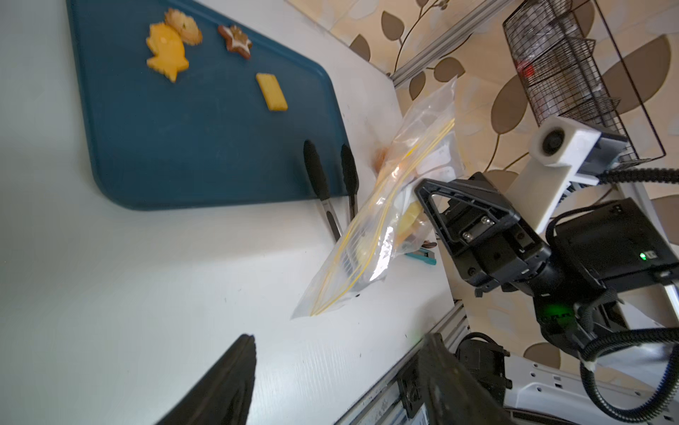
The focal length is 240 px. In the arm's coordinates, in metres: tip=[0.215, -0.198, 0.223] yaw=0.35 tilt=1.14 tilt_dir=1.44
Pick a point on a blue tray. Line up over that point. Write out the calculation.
Blue tray: at (189, 143)
Spot straight below the gripper: (184, 342)
Offset right in the picture ≈ -0.048 m (measured parallel to the ground, though from here the point appears right of the landing spot)
Offset up in the picture ≈ 0.193 m
Picture right, in the arm's axes = (cos(yaw), sin(yaw)) = (cos(0.35), sin(0.35)) = (0.939, 0.343)
Picture up, in the arm's axes = (-sin(yaw), cos(yaw)) = (-0.343, 0.939)
Move = offset right × picture right + offset up × picture up = -0.048 × (0.939, 0.343) + 0.193 × (-0.343, 0.939) = (-0.111, 0.165) m
New position = tip + move = (0.215, -0.198) + (-0.111, 0.165) = (0.104, -0.033) m
Distance to move = √((-0.111)² + 0.165²) = 0.199 m
Lined up already (within 0.02 m)? 0.199 ≥ 0.02, so no
